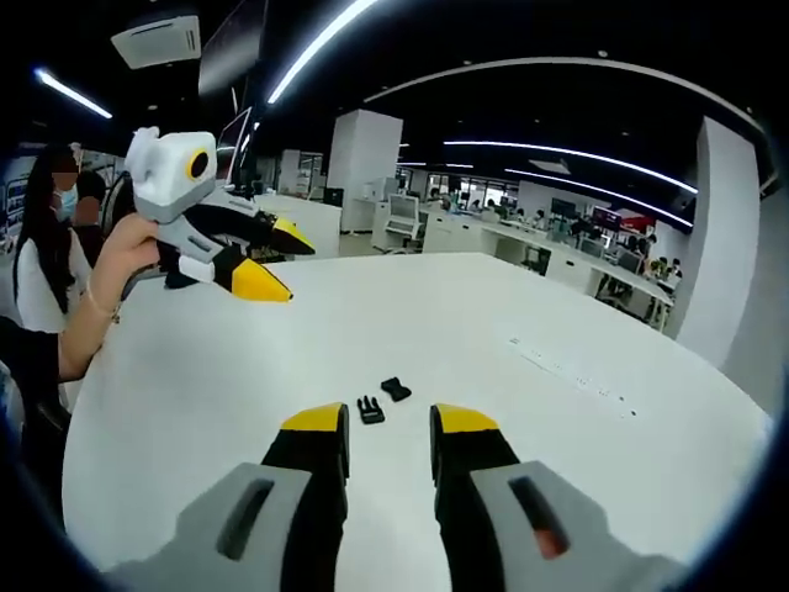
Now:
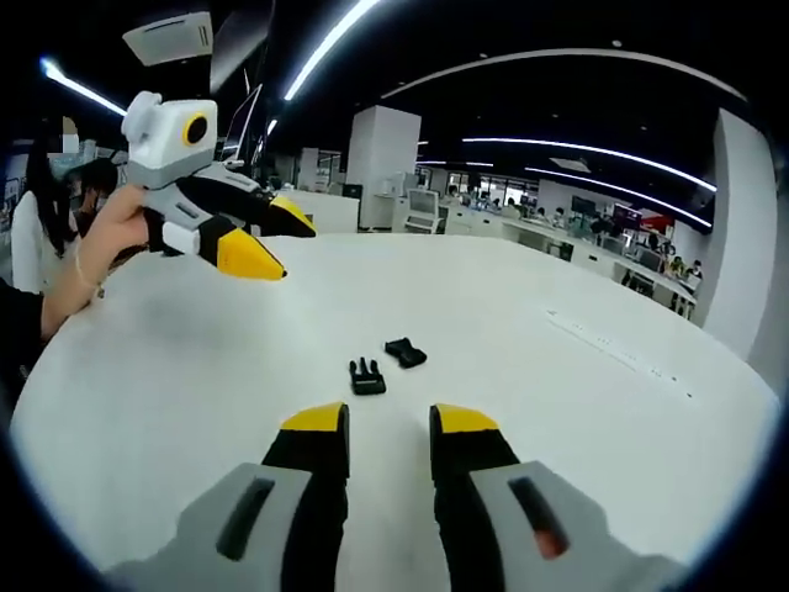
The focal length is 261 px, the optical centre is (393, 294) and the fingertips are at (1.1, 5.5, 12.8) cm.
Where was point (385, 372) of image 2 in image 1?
[383, 406]
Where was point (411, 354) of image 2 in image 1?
[400, 390]
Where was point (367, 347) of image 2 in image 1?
[364, 381]
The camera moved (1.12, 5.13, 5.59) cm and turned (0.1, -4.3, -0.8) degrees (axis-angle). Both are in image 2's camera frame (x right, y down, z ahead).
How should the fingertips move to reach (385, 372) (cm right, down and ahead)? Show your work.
Same point in image 1: (383, 406)
Lens distortion: too large to triangulate
Estimated depth ≈ 17.1 cm
Right of the camera ≈ -0.5 cm
Down from the camera ≈ 5.3 cm
From the fingertips = (right, down, depth) - fingertips = (-0.5, 5.3, 17.1) - (1.1, 5.5, 12.8) = (-1.6, -0.2, 4.3) cm
Between the fingers? no
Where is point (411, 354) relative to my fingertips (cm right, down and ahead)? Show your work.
Same point in image 1: (400, 390)
Lens distortion: too large to triangulate
Estimated depth ≈ 18.5 cm
Right of the camera = (x - centre x) * depth / focal length = (411 - 393) * 18.5 / 261 = 1.3 cm
Down from the camera = (y - centre y) * depth / focal length = (354 - 294) * 18.5 / 261 = 4.3 cm
From the fingertips = (right, down, depth) - fingertips = (1.3, 4.3, 18.5) - (1.1, 5.5, 12.8) = (0.2, -1.2, 5.7) cm
Between the fingers? no
